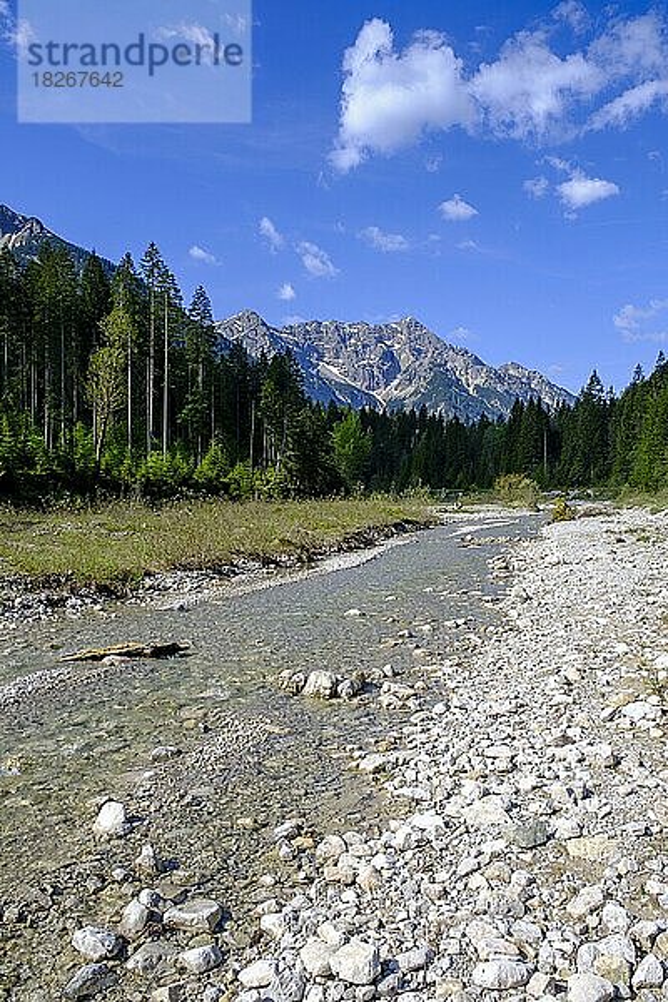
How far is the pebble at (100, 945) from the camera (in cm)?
405.9
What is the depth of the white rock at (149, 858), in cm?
494.9
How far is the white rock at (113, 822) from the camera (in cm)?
550.8
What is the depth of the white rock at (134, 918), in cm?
427.3
